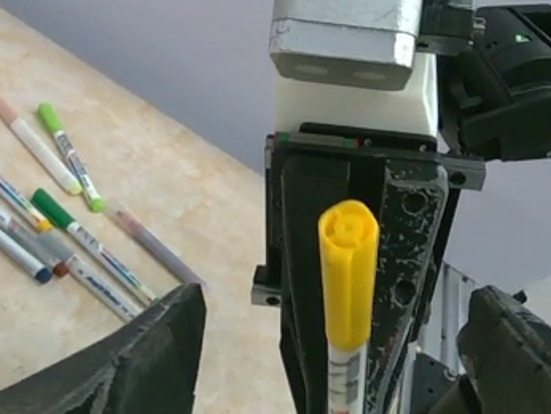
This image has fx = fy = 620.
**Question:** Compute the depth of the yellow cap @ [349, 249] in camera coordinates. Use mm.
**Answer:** 128 mm.

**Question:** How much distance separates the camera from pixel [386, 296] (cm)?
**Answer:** 21.5 cm.

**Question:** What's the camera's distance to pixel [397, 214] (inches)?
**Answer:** 8.1 in.

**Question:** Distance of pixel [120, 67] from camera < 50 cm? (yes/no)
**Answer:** No.

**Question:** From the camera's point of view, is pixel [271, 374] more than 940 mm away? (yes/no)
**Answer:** No.

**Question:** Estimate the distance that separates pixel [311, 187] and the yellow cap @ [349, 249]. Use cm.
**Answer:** 8.3 cm.

